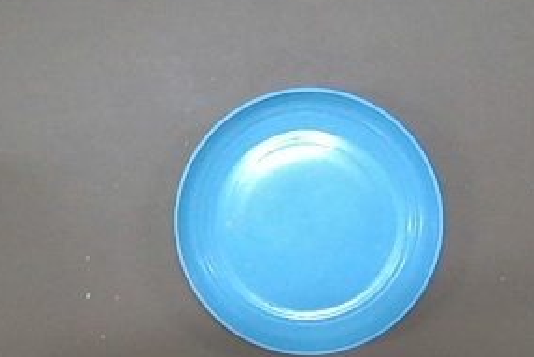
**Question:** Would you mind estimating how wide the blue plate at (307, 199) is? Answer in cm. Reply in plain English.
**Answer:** To fit around the blue plate at (307, 199), the fingers should spread 19.9 centimeters.

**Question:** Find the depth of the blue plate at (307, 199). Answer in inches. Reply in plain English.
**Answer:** The range from the camera to the blue plate at (307, 199) is 21.7 inches.

